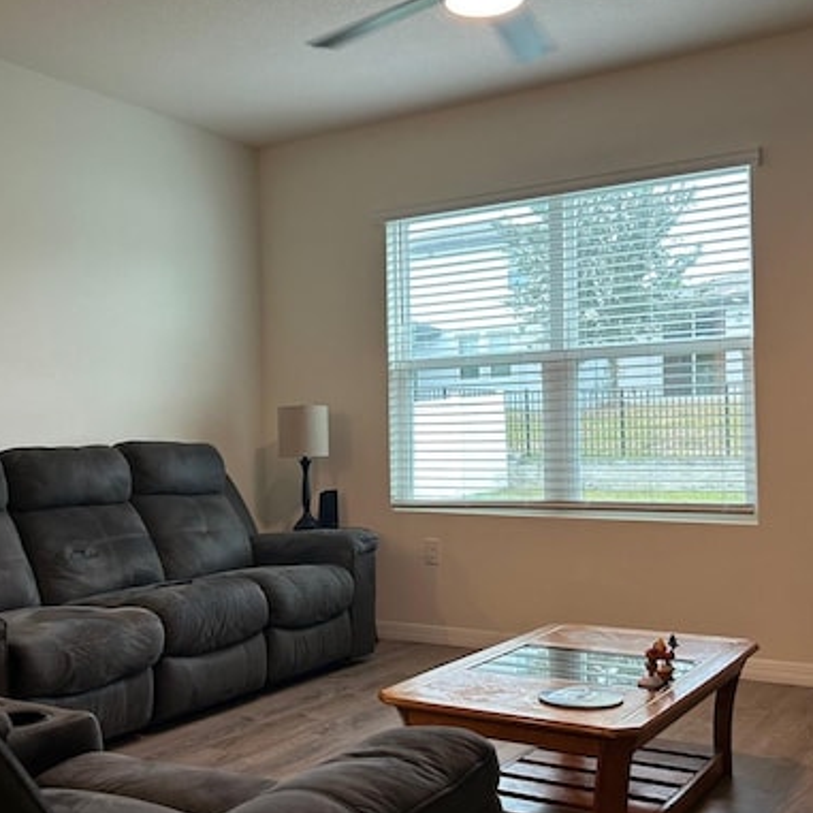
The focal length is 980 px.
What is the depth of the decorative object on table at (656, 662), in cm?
260.6
